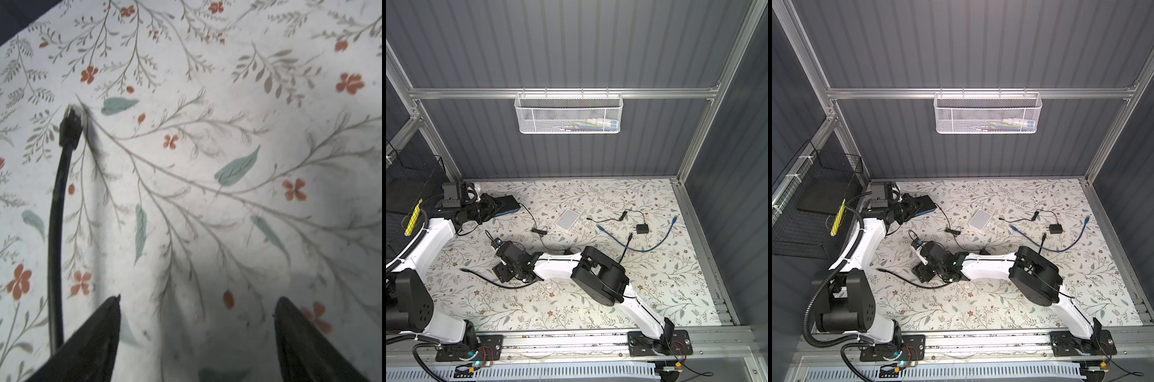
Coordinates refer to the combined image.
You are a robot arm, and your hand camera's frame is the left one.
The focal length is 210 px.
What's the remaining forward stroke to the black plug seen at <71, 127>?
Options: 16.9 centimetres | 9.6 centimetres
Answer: 9.6 centimetres
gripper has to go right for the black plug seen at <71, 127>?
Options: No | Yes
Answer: No
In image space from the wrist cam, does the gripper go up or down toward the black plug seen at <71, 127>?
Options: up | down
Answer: up
